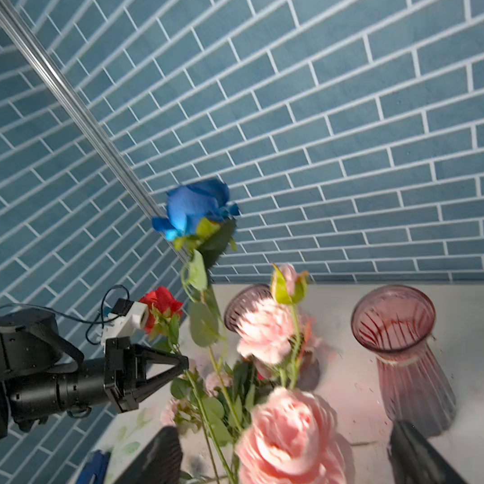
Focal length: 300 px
In a 180-degree rotated copy of this photo, is the gripper to the right of the vase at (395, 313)? Answer in JSON. -> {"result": "yes"}
Raising the minimum range of a depth filter until one of the pink bloom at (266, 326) or the vase is dropped, which goes first? Answer in JSON. -> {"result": "the pink bloom"}
Between the claim that the pink rose at (293, 451) is further left than the vase and the claim that the vase is further left than the pink rose at (293, 451), which is mistaken, the second claim or the first claim? Answer in JSON. -> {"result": "the second claim"}
A caption banner slides in from one edge of the photo. From which edge, bottom or top, must it come to cover the pink rose at (293, 451) before the pink bloom? Answer in JSON. -> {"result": "bottom"}
If the gripper traveled in a straight line from the camera to each object, which trip would be shorter, the vase or the pink rose at (293, 451)? Answer in JSON. -> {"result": "the pink rose"}
